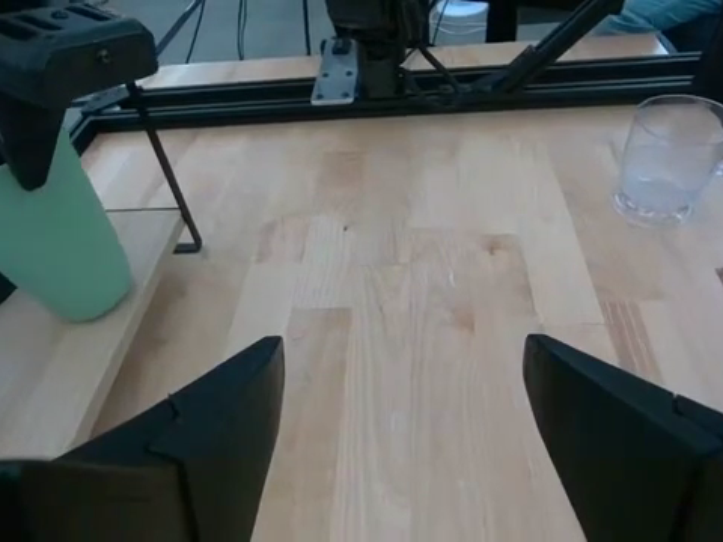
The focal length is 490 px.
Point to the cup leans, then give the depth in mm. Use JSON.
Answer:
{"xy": [35, 226], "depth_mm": 280}

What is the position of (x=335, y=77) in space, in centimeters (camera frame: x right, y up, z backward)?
(-3.2, 23.6, -59.6)

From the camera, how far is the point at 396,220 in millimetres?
447

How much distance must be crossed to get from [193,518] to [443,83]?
59.3 cm

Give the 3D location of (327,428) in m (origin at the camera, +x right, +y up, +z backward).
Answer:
(-0.022, -0.103, -0.317)

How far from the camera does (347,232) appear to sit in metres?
0.443

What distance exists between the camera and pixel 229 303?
0.399 m

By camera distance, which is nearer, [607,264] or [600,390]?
[600,390]

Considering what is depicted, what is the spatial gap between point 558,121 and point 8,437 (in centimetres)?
55.6

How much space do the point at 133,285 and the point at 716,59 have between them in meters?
0.602

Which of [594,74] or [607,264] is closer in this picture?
[607,264]

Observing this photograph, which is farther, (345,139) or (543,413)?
(345,139)

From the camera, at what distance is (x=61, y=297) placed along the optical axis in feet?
1.048

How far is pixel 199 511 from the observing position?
6.4 cm

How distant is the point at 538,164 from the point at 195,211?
344mm

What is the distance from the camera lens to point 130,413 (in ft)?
1.113

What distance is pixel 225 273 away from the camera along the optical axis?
42.3cm

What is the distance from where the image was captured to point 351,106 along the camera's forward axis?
0.567 m
